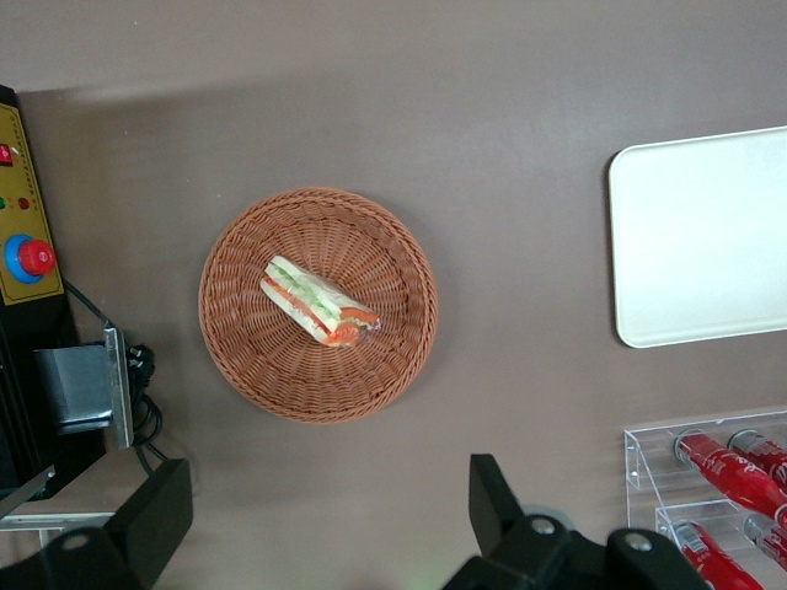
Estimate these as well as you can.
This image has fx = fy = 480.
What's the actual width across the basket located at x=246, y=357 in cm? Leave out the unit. 28.9
